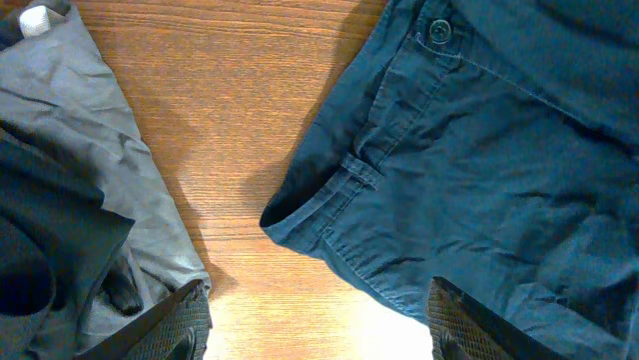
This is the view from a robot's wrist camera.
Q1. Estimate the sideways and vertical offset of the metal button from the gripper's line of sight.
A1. Right 8.1 cm; up 7.0 cm

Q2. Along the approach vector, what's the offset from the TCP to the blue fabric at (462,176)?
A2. ~16.6 cm

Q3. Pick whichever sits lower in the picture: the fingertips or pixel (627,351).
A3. Pixel (627,351)

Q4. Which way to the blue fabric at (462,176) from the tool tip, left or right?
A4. Right

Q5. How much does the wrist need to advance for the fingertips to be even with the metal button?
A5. ~16.9 cm

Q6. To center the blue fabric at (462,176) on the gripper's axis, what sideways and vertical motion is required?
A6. Right 11.5 cm; down 4.0 cm

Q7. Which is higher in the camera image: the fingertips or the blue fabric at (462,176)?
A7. The blue fabric at (462,176)

